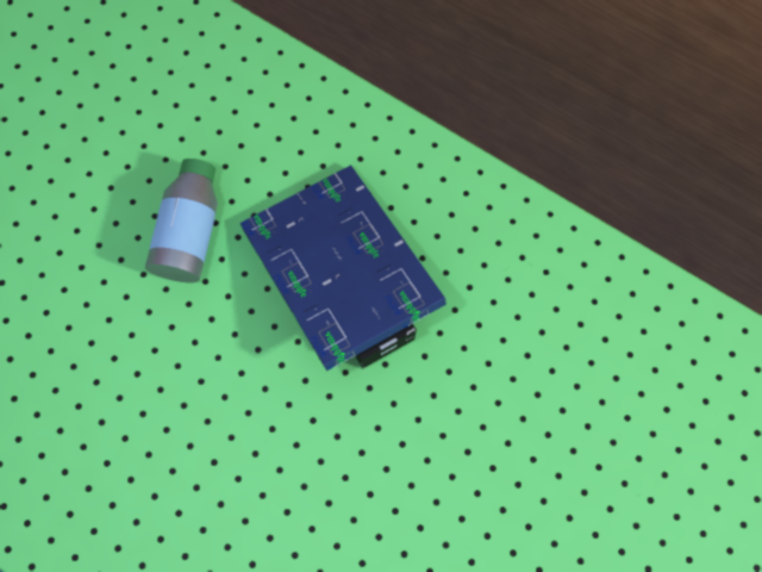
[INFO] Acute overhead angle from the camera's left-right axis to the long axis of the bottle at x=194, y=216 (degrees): 80
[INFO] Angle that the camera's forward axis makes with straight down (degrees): 16
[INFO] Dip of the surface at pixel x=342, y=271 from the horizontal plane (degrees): 16
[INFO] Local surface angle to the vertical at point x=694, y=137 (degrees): 0
